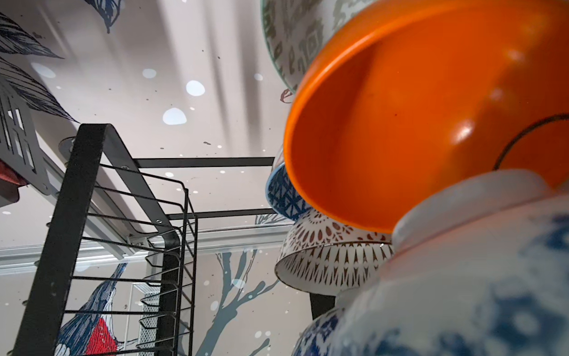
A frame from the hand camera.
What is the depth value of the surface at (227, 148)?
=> 53.2 centimetres
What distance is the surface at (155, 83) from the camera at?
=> 42.7 centimetres
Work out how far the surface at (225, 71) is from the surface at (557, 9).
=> 38.2 centimetres
